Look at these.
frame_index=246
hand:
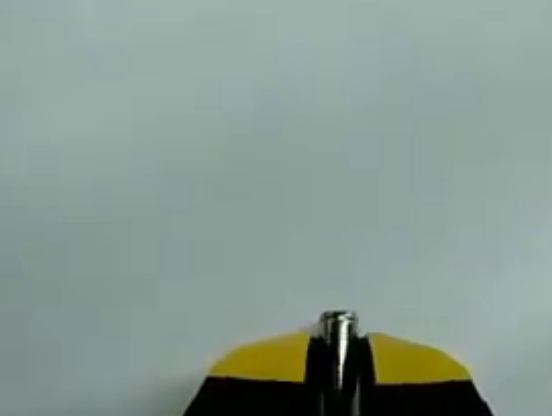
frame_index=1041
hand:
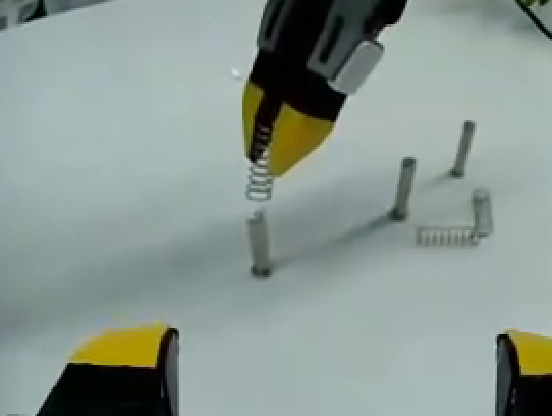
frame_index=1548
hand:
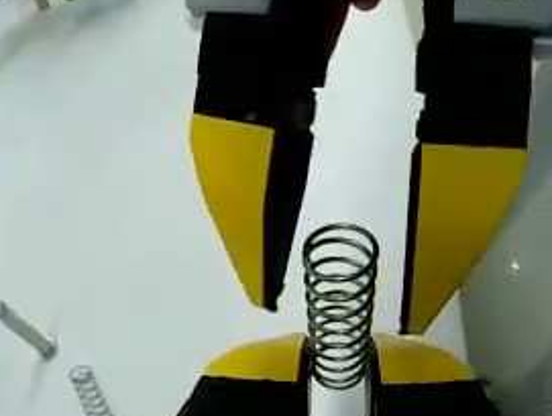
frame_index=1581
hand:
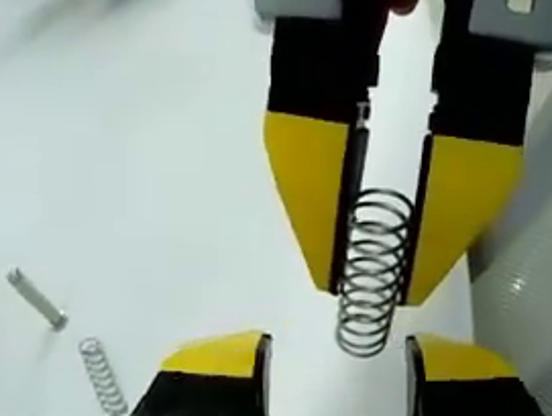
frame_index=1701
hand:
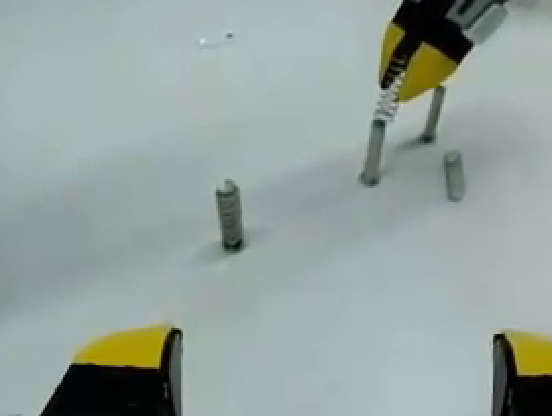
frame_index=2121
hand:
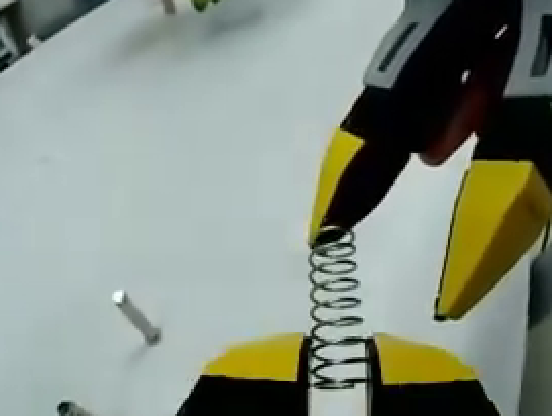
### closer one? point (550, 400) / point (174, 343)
Point (550, 400)

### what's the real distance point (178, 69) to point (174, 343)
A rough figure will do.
About 491 millimetres

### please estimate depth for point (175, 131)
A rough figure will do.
About 537 millimetres

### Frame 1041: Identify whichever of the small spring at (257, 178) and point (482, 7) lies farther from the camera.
Point (482, 7)

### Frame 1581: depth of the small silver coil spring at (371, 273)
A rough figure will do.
About 106 millimetres

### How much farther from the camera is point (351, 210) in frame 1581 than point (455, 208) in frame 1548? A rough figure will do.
26 millimetres

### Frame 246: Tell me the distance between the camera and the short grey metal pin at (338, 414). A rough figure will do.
About 113 millimetres

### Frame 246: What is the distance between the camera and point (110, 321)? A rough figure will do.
About 141 millimetres

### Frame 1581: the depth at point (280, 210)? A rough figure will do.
About 313 millimetres

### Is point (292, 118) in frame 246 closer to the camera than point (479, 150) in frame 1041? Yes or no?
Yes

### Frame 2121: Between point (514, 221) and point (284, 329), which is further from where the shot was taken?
Point (284, 329)

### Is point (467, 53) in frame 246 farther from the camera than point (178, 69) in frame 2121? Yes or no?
No

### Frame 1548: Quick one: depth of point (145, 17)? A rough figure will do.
About 616 millimetres

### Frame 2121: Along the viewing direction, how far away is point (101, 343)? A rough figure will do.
About 332 millimetres

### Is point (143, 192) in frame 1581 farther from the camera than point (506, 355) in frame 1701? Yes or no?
Yes

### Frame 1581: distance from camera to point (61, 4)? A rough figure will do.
About 756 millimetres

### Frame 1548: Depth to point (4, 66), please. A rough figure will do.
About 627 millimetres

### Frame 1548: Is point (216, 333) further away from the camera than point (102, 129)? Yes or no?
No

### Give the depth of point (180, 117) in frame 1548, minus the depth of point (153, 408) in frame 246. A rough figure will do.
283 millimetres

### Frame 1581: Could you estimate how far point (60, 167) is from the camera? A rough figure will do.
About 386 millimetres

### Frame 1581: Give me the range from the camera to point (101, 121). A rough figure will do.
About 428 millimetres

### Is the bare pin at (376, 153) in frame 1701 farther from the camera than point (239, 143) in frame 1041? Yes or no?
No

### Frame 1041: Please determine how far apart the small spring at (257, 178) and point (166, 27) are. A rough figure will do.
About 624 millimetres

